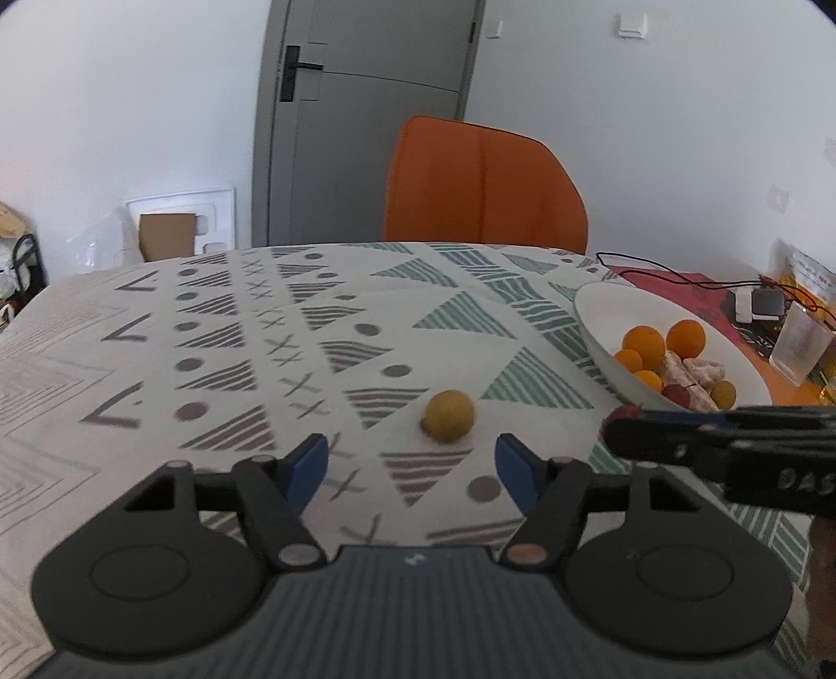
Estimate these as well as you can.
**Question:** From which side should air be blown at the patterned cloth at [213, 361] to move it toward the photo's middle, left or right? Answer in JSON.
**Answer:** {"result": "left"}

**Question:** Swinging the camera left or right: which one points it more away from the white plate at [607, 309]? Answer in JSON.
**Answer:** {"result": "left"}

